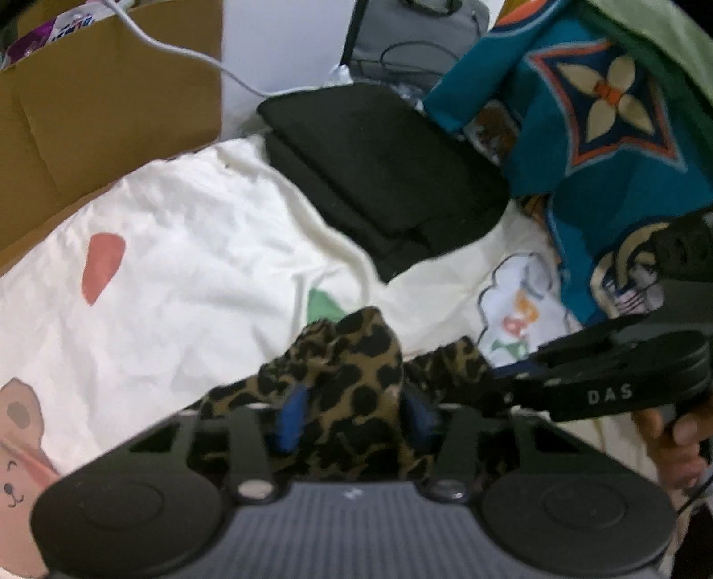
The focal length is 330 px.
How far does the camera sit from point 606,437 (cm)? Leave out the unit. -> 25.8
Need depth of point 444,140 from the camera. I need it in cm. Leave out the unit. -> 39.7
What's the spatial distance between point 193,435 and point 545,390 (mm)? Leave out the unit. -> 157
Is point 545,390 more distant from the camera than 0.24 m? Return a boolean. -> false
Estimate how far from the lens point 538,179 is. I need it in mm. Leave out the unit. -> 367
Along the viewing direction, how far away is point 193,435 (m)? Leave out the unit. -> 0.076
